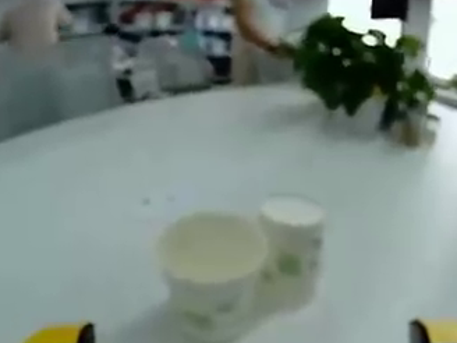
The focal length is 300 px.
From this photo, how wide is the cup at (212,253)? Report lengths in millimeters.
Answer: 58
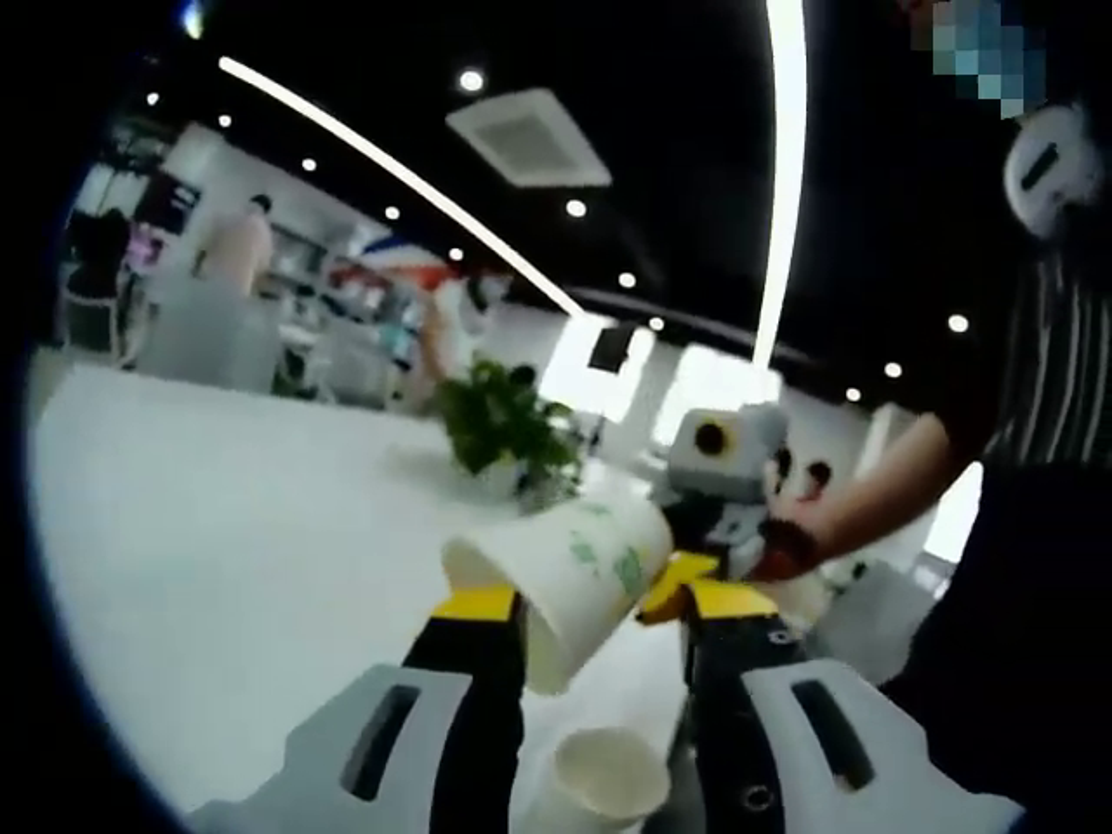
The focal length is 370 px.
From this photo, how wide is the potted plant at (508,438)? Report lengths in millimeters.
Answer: 241
